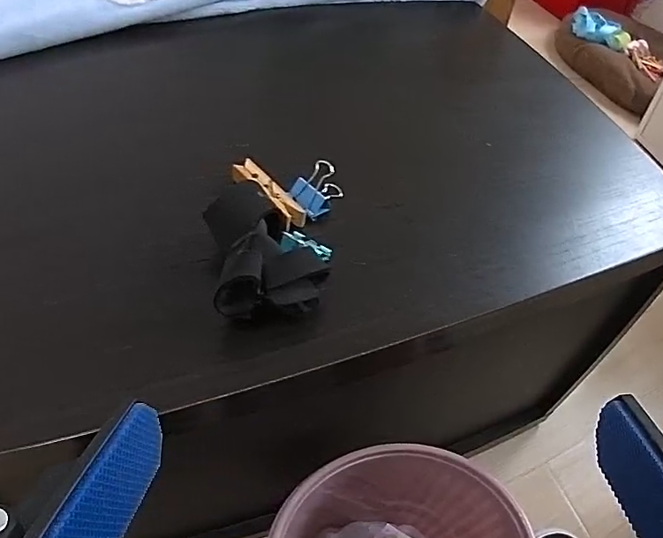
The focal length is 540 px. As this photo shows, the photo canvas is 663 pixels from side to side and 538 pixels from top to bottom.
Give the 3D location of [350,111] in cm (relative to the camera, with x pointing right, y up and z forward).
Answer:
(1.4, 11.9, 39.9)

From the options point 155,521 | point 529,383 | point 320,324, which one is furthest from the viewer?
point 529,383

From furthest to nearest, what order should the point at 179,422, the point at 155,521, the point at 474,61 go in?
the point at 474,61
the point at 155,521
the point at 179,422

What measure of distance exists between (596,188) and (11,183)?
421 mm

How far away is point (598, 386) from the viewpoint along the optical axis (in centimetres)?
70.2

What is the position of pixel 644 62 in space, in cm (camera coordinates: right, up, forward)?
(82.3, 55.4, 119.9)

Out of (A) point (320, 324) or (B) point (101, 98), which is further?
(B) point (101, 98)

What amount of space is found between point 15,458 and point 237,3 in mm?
446

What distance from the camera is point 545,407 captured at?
0.621 metres

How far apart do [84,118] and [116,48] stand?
0.111 metres

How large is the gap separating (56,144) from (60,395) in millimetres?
198

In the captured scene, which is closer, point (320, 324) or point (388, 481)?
point (320, 324)

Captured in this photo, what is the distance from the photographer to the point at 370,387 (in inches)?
13.88

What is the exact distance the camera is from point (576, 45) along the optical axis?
126.2cm

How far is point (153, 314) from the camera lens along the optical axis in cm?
27.2

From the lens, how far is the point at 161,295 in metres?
0.279

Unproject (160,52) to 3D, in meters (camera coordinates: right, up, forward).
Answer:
(-0.154, 0.189, 0.436)

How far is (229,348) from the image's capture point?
26.4cm

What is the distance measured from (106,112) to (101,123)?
13mm

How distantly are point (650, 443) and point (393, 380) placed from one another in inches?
11.01

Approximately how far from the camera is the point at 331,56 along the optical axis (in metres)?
0.453

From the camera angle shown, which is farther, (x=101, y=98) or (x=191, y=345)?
(x=101, y=98)

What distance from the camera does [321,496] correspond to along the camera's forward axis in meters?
0.425
